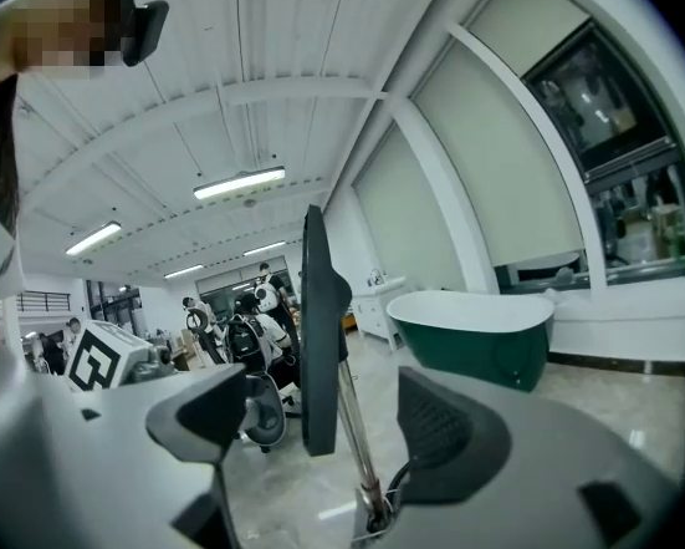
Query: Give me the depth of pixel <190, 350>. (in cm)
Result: around 417.5 centimeters
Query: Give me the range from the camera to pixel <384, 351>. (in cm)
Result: around 217.3 centimeters
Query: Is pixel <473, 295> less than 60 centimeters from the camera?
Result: no
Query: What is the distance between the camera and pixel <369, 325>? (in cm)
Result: around 251.9 centimeters
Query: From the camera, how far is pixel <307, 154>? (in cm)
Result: around 233.9 centimeters
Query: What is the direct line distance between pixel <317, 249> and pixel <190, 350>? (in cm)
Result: around 625.5 centimeters
